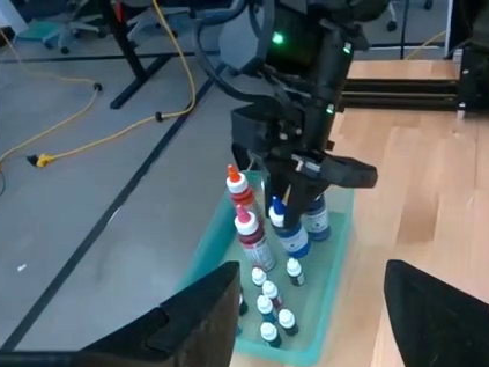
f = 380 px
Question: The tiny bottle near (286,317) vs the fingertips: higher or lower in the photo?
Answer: lower

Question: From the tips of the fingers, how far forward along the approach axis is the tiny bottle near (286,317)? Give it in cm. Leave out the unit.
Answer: 26.9

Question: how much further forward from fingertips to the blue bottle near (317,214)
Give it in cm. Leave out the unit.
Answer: 37.5

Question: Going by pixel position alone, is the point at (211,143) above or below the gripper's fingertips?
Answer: above

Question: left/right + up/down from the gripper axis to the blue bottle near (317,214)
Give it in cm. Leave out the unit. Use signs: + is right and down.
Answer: (3.4, 12.0)

